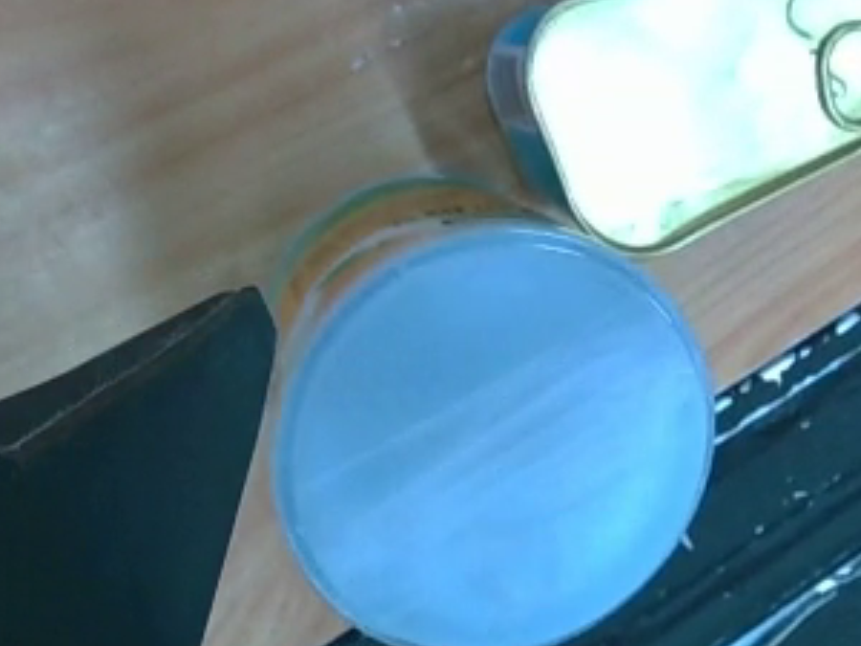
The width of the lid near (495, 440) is 73 mm.
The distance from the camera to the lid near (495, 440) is 182 mm.
